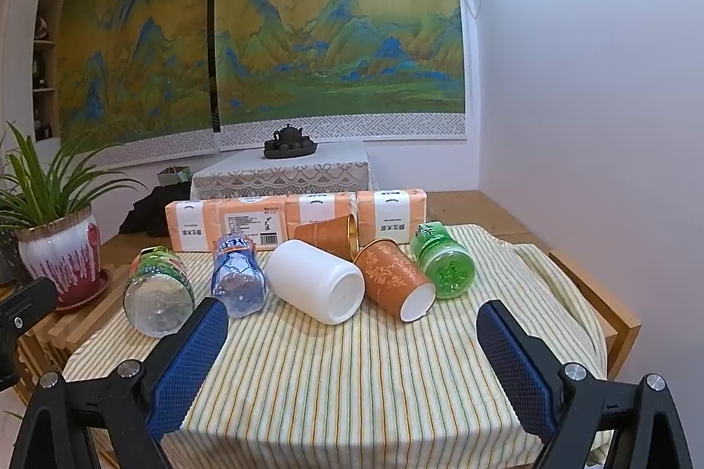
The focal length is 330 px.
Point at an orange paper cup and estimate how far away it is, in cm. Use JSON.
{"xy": [400, 288], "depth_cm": 32.5}
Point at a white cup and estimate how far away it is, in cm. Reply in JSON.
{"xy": [324, 285], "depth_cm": 31.3}
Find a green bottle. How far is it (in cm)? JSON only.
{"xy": [444, 259], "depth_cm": 35.9}
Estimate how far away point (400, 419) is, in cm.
21.6
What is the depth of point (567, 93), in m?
0.915
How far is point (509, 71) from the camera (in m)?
1.327
